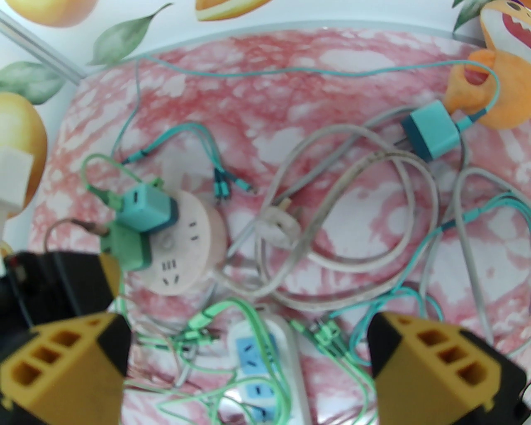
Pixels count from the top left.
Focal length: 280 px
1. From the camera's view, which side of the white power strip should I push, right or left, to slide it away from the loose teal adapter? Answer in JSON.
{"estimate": "right"}
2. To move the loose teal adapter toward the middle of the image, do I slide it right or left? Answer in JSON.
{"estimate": "left"}
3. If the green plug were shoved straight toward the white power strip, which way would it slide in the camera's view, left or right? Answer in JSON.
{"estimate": "right"}
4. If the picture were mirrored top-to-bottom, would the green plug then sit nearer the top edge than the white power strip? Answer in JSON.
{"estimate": "no"}
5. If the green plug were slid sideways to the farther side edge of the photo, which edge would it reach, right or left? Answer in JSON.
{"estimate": "right"}
